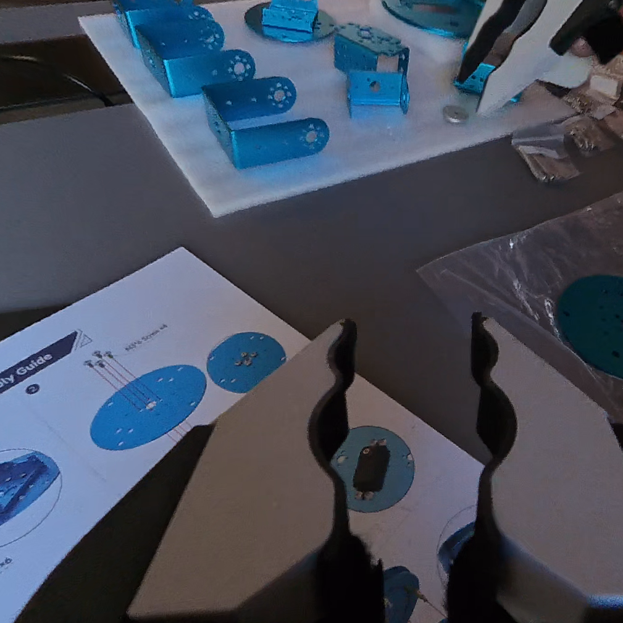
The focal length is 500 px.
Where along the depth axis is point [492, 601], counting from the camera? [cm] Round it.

Estimated at 16 cm.

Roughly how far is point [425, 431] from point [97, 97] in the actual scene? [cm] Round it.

My estimate is 35 cm.

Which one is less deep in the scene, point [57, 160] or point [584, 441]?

The nearer one is point [584, 441].

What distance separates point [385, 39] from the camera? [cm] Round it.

Depth: 42 cm.

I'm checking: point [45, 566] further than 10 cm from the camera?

Yes

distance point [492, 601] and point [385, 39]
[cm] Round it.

roughly 41 cm

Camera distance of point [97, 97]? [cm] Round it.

Approximately 42 cm.

